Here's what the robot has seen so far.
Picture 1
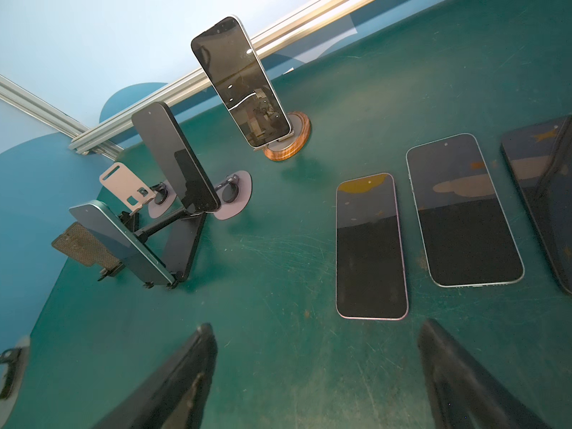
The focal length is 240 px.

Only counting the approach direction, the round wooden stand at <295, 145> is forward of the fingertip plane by 31 centimetres.
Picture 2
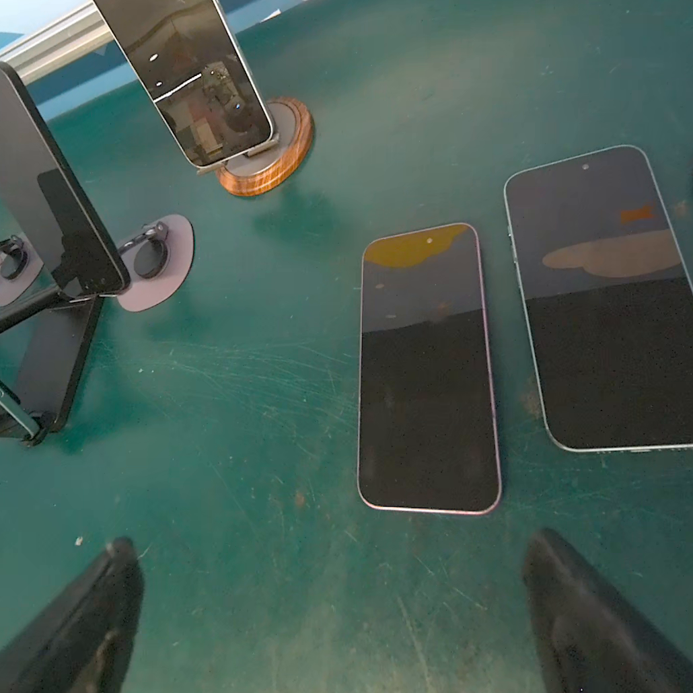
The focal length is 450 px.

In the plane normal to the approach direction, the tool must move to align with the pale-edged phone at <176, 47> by 9 centimetres left and 9 centimetres up.
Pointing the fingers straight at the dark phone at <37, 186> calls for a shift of 19 centimetres left and 1 centimetre up.
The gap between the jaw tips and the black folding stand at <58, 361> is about 36 centimetres.
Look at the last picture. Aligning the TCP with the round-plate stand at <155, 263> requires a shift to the left.
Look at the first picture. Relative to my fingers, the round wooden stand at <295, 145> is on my left.
